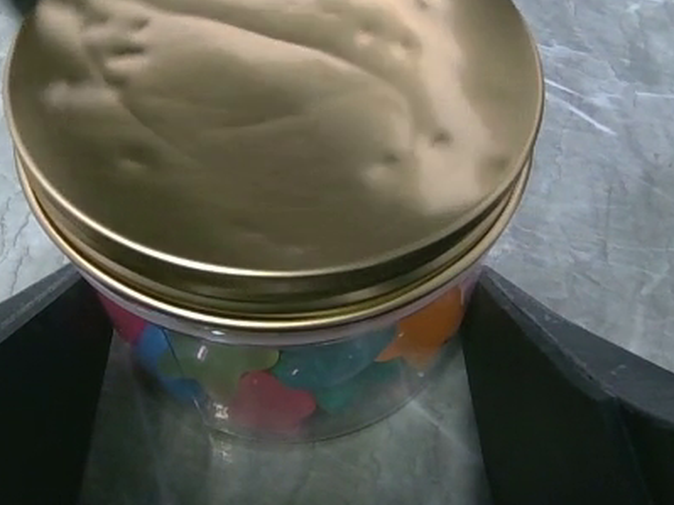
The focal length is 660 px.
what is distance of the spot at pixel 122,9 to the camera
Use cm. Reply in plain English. The spot at pixel 122,9 sits about 10.1 cm away.
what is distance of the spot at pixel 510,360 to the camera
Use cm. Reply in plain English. The spot at pixel 510,360 sits about 11.6 cm away.
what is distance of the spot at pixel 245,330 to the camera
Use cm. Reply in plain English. The spot at pixel 245,330 sits about 8.6 cm away.
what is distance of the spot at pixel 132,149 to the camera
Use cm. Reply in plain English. The spot at pixel 132,149 sits about 8.7 cm away.
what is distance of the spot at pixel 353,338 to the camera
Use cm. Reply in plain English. The spot at pixel 353,338 sits about 10.0 cm away.
